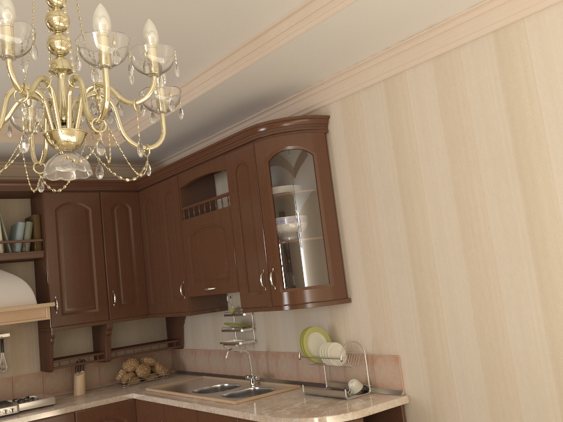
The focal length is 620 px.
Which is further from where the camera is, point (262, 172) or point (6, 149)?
point (6, 149)

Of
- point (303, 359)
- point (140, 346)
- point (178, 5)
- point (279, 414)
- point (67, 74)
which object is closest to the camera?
point (67, 74)

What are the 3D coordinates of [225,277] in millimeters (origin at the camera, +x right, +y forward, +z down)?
(-340, 3723, 397)

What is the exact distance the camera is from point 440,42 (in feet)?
9.13

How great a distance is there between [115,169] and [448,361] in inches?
120

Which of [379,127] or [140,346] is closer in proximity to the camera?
[379,127]

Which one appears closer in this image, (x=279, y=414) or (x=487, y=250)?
(x=487, y=250)

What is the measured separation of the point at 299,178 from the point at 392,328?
35.9 inches

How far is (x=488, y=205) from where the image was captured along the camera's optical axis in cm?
264

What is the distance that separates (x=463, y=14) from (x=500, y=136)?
0.56m

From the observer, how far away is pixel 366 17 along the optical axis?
259 centimetres

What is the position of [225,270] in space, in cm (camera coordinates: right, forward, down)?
(-33, 371, 36)

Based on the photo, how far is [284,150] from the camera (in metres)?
3.35

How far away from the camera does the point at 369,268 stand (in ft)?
10.5

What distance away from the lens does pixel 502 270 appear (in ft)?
8.53

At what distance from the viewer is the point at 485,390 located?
8.80 feet

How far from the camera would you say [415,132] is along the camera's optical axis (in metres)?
2.94

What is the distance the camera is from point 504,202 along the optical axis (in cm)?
258

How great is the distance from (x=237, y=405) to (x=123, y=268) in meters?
1.65

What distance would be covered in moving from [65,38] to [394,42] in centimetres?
196

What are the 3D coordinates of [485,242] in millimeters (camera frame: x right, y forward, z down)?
(869, 2659, 136)

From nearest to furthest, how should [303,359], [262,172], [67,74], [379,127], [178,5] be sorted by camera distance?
[67,74] < [178,5] < [379,127] < [262,172] < [303,359]

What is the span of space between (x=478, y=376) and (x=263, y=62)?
5.69ft
